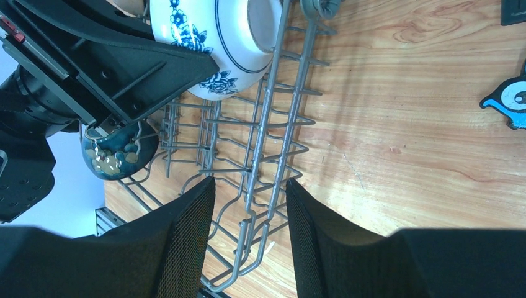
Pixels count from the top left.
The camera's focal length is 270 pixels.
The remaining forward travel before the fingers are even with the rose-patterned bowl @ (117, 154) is seven inches.
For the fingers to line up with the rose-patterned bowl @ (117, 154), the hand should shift eight inches to the left.
